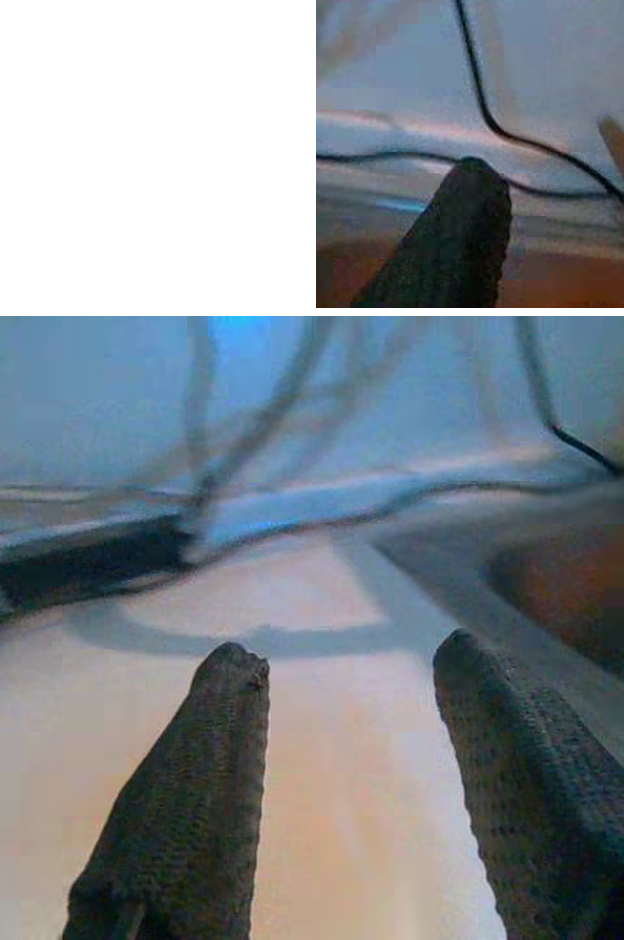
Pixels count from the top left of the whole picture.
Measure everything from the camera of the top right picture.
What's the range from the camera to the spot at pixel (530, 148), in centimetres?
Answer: 42.5
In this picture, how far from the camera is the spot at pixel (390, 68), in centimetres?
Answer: 43.0
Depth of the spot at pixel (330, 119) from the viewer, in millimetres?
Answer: 442
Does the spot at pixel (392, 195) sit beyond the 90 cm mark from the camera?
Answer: No.
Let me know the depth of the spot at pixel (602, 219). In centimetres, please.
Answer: 38.7
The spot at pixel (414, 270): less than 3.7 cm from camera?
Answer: No.
